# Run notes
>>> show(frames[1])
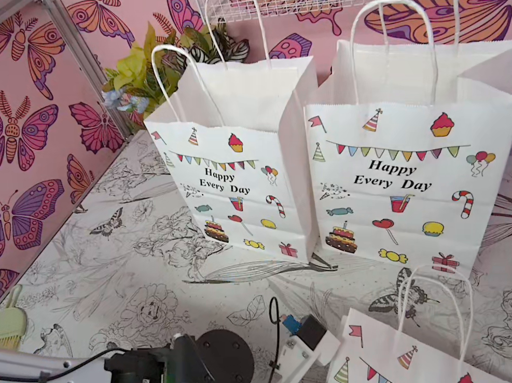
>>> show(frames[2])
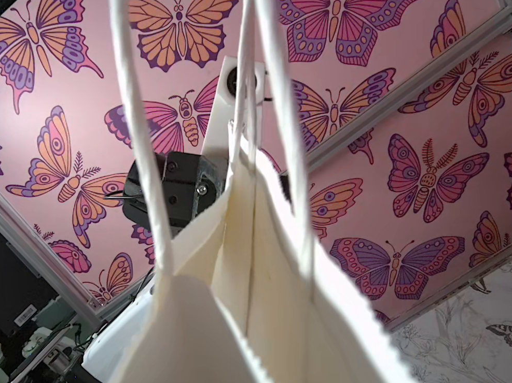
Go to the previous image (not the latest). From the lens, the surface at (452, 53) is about 42.3 cm away.
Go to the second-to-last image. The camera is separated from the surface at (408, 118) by 38.5 cm.
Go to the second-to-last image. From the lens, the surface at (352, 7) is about 60.5 cm away.
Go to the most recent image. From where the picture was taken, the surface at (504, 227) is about 81.0 cm away.
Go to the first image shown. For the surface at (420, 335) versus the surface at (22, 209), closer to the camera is the surface at (420, 335).
